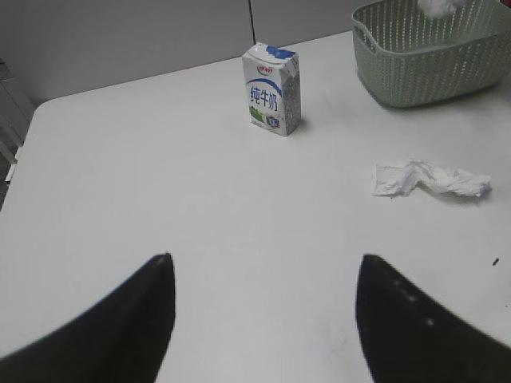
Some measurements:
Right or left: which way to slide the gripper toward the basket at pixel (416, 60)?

Pretty sure it's right.

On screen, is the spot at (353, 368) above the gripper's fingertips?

No.

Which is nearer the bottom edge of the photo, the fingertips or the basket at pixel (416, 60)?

The fingertips are closer to the bottom edge than the basket at pixel (416, 60).

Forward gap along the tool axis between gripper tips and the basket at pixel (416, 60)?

It's 40.0 centimeters.

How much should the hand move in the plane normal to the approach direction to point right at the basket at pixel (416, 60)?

Shift 18.7 centimeters right and 4.1 centimeters up.

